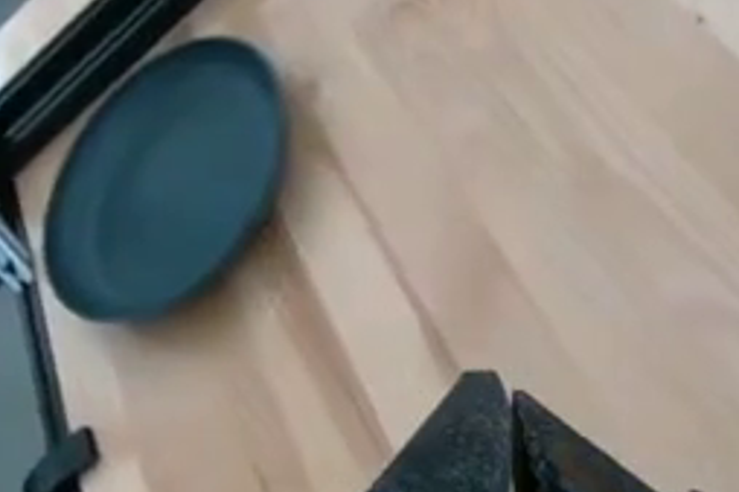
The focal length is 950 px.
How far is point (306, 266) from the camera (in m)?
0.515
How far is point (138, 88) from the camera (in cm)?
62.8
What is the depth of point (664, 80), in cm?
44.1
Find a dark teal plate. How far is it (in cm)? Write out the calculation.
Location: (173, 176)
Opposite edges: (76, 309), (261, 55)
Apparent size = sqrt((261 - 76)**2 + (309 - 55)**2) = 314 px
Actual size ~ 19.1 cm
Distance = focal length * actual size / apparent size = 950 * 19.1 / 314 = 57.8 cm
